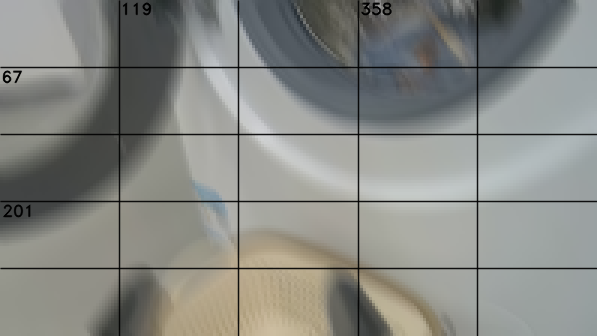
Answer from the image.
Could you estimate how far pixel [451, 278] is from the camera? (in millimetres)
444 mm or so.
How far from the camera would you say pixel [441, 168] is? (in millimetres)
It's roughly 417 mm from the lens.
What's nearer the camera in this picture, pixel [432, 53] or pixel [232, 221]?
I'd say pixel [432, 53].
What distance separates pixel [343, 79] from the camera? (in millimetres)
It's about 493 mm away.
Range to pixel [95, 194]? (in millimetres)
I'd say 474 mm.
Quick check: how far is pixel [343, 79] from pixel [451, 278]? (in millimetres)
234 mm or so.
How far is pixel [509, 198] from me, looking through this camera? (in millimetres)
It's roughly 373 mm from the lens.
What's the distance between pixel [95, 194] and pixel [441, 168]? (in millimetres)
They're about 371 mm apart.
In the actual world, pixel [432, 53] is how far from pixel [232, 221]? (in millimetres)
About 348 mm, straight-line.
